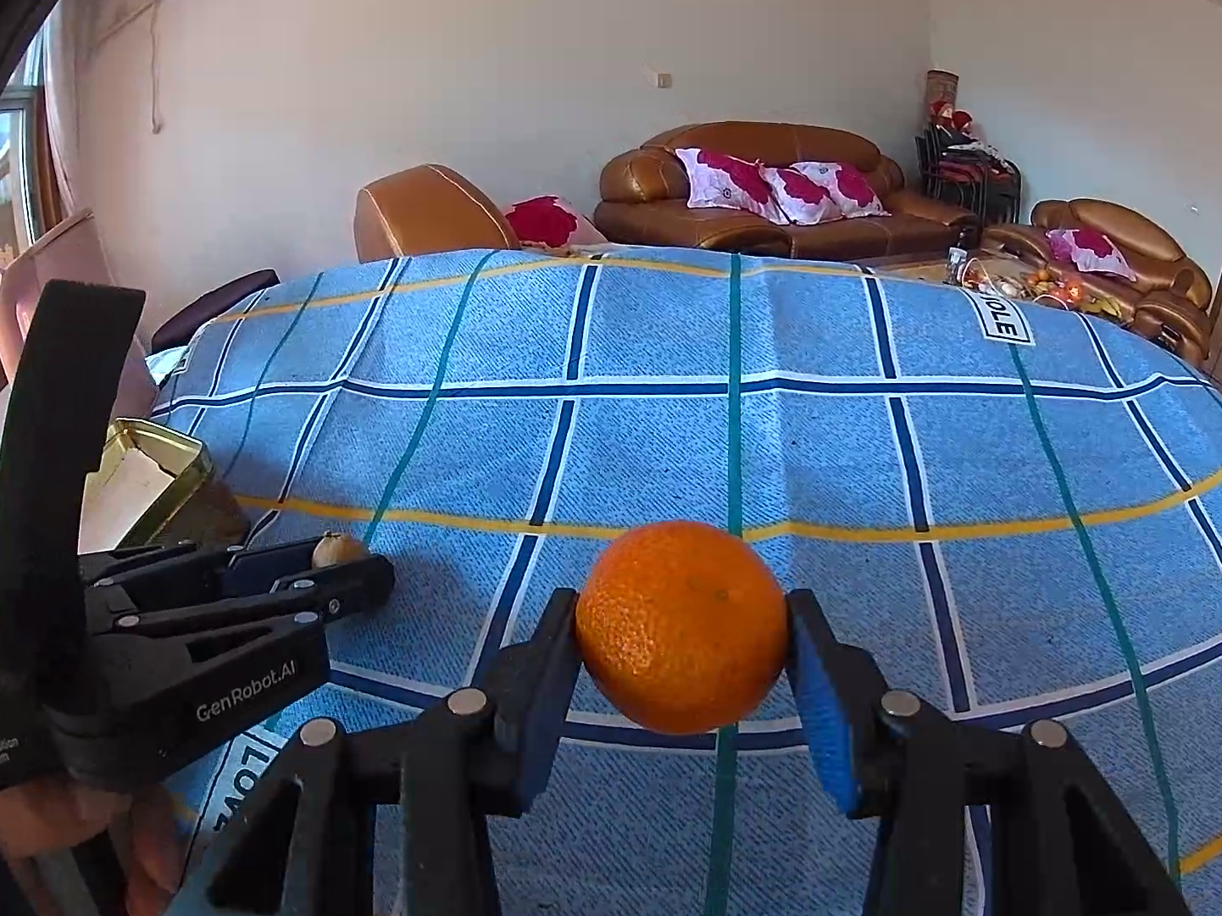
need width of the orange
=> 4.2 centimeters
What distance separates the blue checked cloth from the camera?
=> 18.8 centimeters
Estimate the distance between the camera and the orange.
=> 9.4 centimeters
